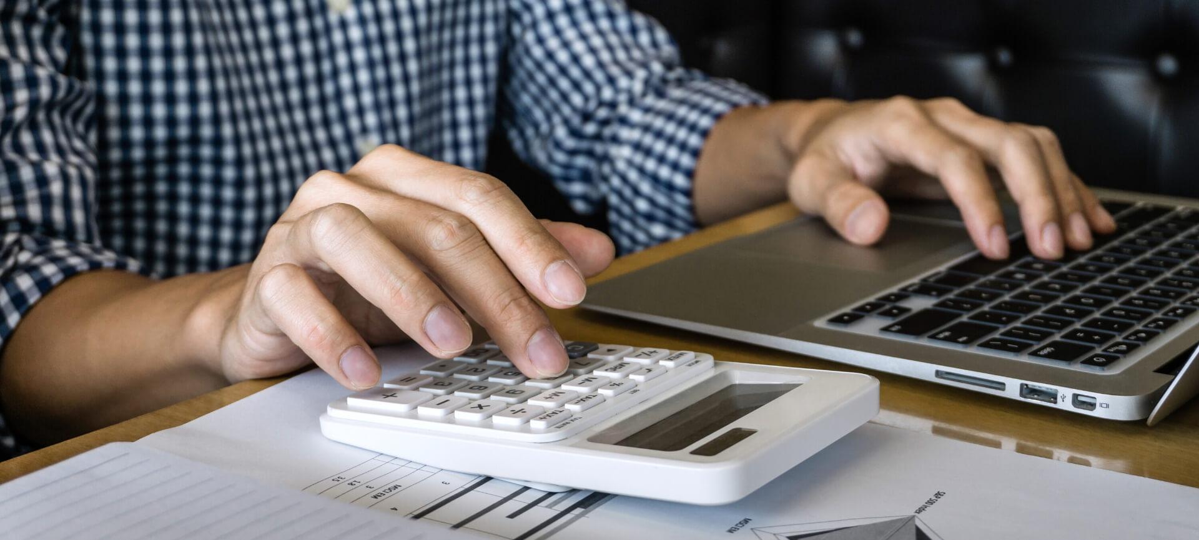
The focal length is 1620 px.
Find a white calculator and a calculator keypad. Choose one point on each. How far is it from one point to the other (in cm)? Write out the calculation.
White calculator: pixel (608, 418), depth ≈ 44.9 cm
Calculator keypad: pixel (522, 395), depth ≈ 46.1 cm
Offset in the image plane ≈ 2.5 cm
Depth offset = 46.1 − 44.9 = 1.2 cm
Distance = √(offset in the image plane² + depth offset²) = √(2.5² + 1.2²) = 2.8 cm
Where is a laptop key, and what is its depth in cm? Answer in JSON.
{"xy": [922, 322], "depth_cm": 53.7}
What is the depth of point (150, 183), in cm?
77.9
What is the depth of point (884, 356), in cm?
50.8
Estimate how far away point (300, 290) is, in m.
0.497
